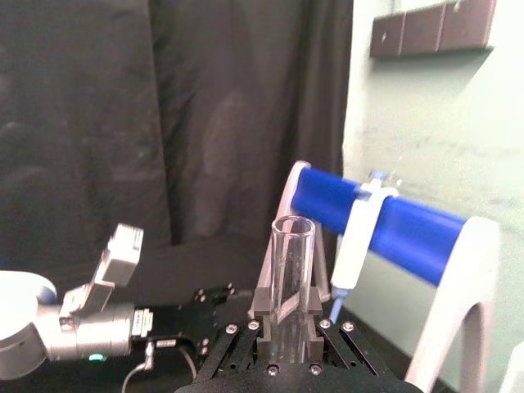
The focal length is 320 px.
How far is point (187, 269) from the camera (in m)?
0.705
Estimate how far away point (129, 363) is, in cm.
46.0
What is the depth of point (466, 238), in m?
0.284
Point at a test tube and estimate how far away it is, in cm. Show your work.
Pixel: (297, 241)
Endpoints: (271, 289), (310, 289)
Apparent size = 310 - 271 = 39 px
Actual size: about 1.7 cm
Depth = focal length * actual size / apparent size = 320 * 1.7 / 39 = 13.9 cm
